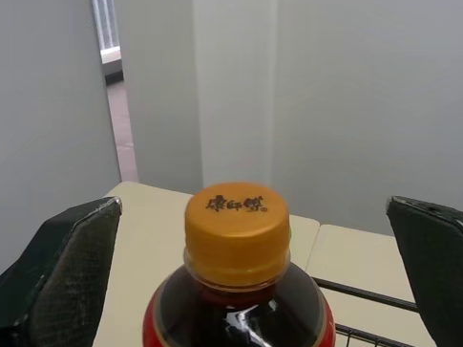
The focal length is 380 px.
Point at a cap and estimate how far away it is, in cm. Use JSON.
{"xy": [237, 220], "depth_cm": 8.1}
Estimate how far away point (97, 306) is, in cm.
8.1
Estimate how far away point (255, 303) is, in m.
0.09
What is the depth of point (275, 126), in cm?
87.9
